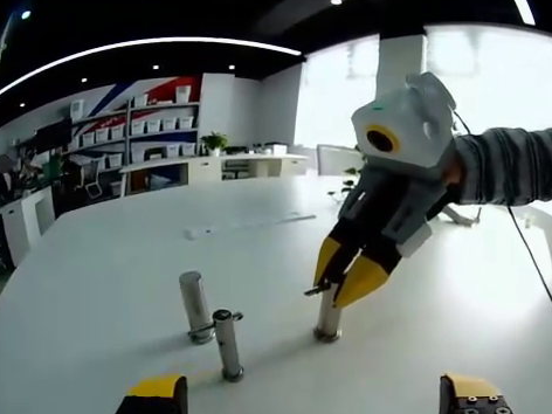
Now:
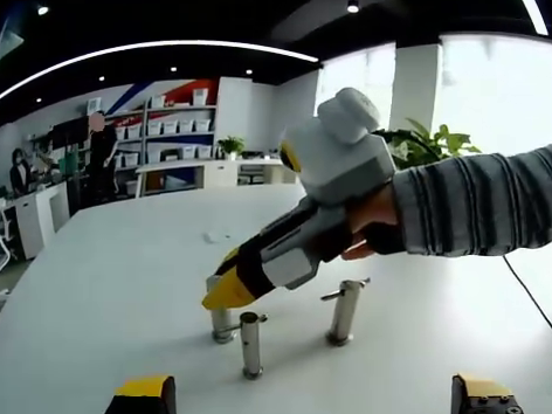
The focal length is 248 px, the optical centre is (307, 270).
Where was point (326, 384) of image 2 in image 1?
[313, 383]
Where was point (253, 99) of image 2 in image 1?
[235, 95]
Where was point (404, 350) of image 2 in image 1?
[394, 343]
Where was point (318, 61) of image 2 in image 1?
[301, 54]
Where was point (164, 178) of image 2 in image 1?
[148, 177]
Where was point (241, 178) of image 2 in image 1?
[226, 173]
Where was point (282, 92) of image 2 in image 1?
[265, 87]
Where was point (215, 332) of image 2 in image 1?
[192, 332]
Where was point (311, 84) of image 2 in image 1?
[294, 78]
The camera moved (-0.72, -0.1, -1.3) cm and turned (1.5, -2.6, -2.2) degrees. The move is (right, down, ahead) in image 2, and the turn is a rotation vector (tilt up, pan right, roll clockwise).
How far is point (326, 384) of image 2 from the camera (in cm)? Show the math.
In image 1: (313, 383)
Lens distortion: too large to triangulate
Depth ≈ 19.8 cm
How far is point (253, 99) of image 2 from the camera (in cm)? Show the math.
In image 1: (235, 95)
Lens distortion: too large to triangulate
Depth ≈ 449.4 cm
